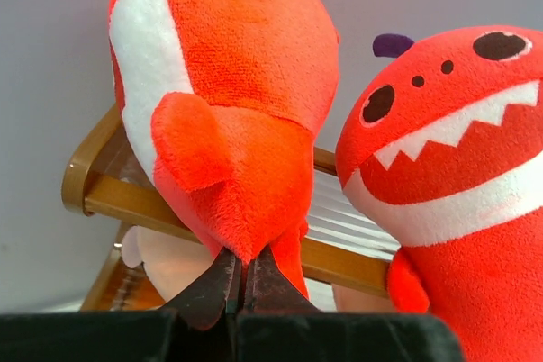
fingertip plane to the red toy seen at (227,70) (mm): 40
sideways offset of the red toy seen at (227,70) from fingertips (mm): left 7
